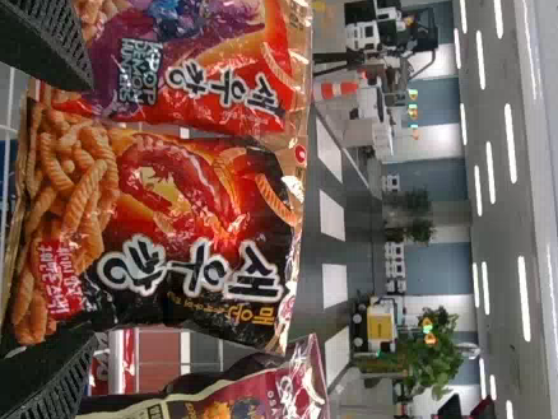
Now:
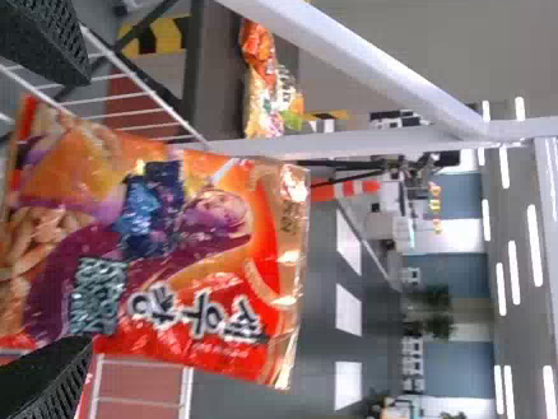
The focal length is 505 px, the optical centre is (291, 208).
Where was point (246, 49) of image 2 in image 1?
out of view
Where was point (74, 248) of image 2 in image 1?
[116, 29]
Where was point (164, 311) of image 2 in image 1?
[198, 84]
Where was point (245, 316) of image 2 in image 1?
[264, 90]
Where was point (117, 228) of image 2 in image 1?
[151, 13]
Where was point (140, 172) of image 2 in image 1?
out of view
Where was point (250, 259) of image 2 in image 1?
[265, 43]
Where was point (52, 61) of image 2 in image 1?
on the gripper
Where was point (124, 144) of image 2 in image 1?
out of view
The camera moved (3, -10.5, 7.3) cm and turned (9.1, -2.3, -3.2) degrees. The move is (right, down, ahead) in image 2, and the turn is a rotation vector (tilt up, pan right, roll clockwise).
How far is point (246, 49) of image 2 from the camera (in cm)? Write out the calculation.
In image 1: out of view, so can't triangulate
Estimated depth: about 120.0 cm
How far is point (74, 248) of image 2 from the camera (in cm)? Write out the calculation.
In image 1: (116, 29)
Lens distortion: small
Corrected for the turn = (116, 29) rotated by (-9.1, 2.3, 3.2) degrees = (153, 108)
Parallax in y = 108 - 248 = -140 px
Pixels from centre = 108 - 208 = -100 px
Depth = (focal length * move down - pixels from centre * move ahead) / parallax = (505 * (-10.5) - (-100) * 7.3) / (-140) = (-5302.5 - (-730)) / (-140) = -4572.5 / (-140) = 32.7 cm
